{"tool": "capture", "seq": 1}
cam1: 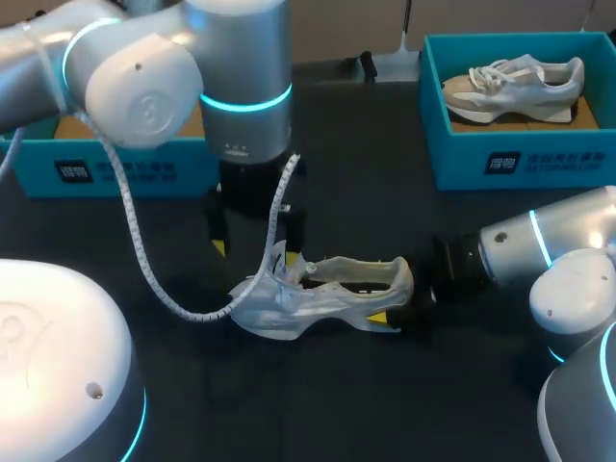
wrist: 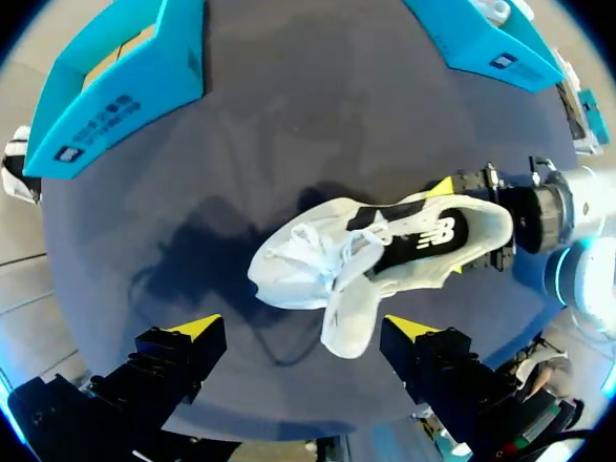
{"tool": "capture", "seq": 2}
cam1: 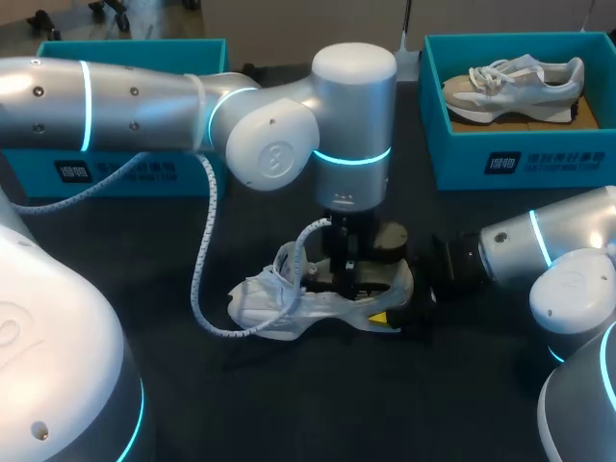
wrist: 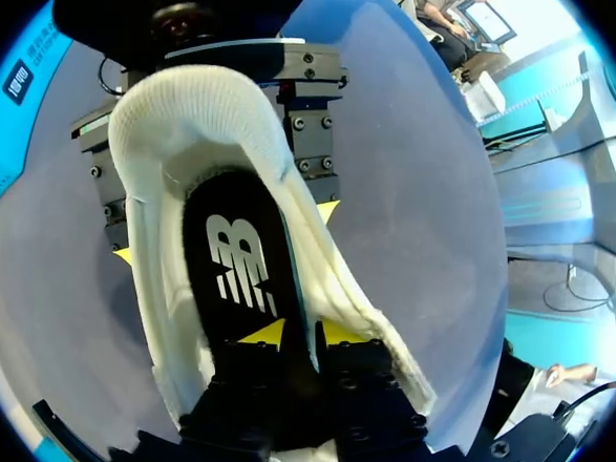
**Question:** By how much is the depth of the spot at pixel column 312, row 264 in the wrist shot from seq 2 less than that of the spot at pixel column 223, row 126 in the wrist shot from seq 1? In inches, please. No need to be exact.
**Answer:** 7 inches.

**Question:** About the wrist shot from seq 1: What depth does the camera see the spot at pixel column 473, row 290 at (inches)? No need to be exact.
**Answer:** 11 inches.

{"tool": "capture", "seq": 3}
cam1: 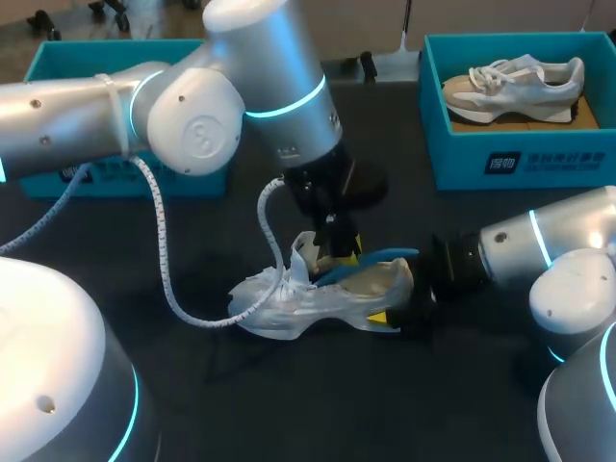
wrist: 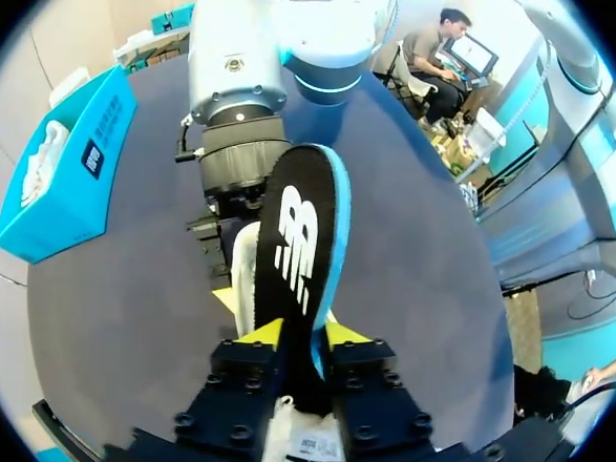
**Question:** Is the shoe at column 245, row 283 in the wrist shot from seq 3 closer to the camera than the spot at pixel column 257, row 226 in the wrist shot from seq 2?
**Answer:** No.

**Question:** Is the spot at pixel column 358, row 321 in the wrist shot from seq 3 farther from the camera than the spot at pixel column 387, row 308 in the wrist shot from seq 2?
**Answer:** Yes.

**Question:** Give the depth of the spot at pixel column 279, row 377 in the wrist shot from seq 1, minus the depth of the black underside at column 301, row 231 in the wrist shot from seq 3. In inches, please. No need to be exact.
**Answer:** 7 inches.

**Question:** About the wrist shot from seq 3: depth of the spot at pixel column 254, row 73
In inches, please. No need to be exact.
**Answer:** 6 inches.

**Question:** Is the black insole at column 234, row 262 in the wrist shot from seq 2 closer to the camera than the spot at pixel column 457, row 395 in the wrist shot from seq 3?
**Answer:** Yes.

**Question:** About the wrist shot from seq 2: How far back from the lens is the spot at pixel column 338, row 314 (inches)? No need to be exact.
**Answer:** 4 inches.

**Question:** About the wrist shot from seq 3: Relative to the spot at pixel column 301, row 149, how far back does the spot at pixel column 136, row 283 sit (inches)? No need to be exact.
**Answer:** 5 inches.

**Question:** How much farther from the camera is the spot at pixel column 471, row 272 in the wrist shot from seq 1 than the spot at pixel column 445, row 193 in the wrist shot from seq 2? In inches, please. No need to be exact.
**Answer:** 3 inches.

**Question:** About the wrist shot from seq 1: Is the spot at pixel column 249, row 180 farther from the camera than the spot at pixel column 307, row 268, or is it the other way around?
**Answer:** The spot at pixel column 249, row 180.

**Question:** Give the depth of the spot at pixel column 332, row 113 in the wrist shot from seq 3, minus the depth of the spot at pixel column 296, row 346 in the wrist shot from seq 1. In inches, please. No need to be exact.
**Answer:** 4 inches.

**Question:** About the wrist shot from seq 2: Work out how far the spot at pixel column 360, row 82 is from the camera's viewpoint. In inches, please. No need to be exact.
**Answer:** 8 inches.

